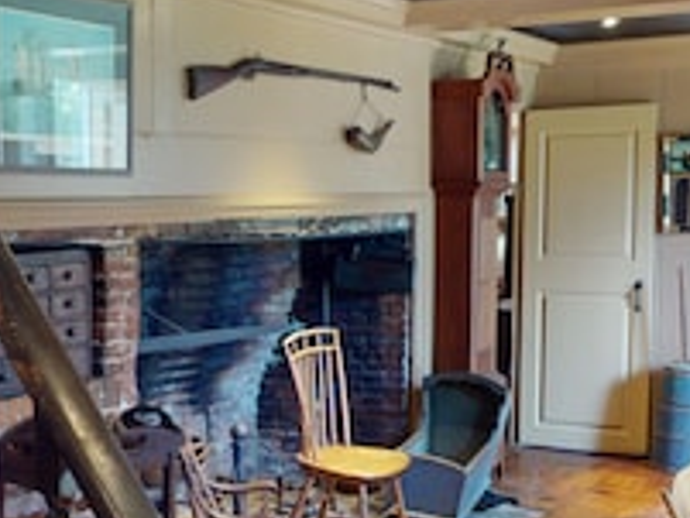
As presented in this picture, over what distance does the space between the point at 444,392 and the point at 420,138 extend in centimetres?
132

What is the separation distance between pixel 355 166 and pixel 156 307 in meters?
1.24

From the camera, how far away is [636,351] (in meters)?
6.64

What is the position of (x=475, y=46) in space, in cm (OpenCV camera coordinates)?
(69, -116, 614)

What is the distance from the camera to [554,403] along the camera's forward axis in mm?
6797

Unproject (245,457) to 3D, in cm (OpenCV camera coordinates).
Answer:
(-48, 95, 510)

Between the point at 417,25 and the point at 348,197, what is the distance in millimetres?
981

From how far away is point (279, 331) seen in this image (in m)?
5.15

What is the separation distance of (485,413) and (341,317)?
2.88 feet

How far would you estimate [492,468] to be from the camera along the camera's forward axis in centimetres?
539

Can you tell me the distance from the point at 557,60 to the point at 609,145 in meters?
0.69

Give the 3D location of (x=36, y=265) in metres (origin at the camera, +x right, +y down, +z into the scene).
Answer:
(-1.03, 0.02, 3.54)

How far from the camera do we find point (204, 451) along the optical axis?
466cm

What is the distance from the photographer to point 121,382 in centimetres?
384

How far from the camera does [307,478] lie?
15.0ft

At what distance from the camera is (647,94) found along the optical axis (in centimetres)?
672

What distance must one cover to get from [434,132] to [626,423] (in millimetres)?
2185

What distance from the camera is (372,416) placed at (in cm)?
569
